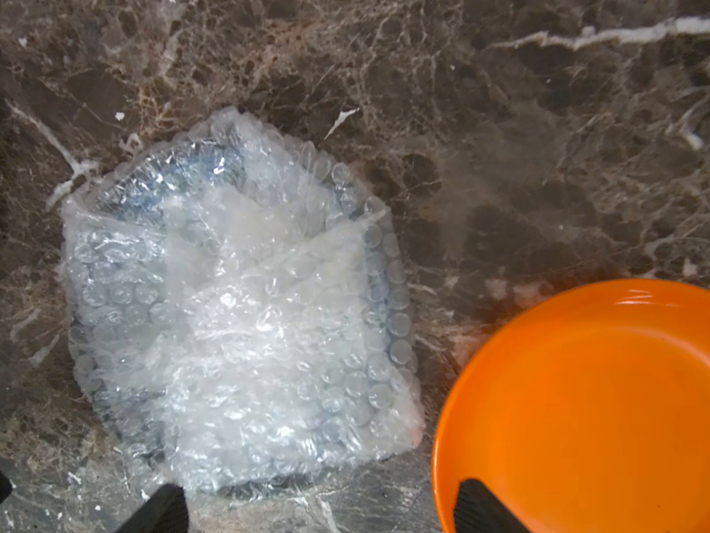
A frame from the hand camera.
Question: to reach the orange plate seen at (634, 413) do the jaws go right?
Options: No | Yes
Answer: Yes

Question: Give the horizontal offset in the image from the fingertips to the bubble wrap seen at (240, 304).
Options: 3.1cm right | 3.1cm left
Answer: 3.1cm left

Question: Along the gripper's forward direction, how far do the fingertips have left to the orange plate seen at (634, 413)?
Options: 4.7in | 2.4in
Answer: 2.4in

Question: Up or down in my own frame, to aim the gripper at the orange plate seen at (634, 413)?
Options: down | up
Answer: down

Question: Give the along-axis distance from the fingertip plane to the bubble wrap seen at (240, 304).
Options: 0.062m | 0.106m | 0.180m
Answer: 0.062m

